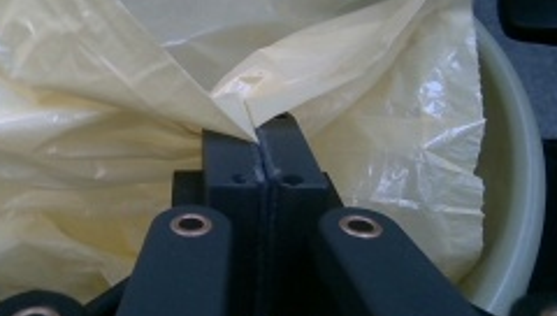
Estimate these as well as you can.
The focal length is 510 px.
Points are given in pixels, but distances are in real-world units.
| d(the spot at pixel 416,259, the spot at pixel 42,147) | 7.8cm |
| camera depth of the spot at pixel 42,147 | 10.5cm |
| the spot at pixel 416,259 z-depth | 7.2cm |
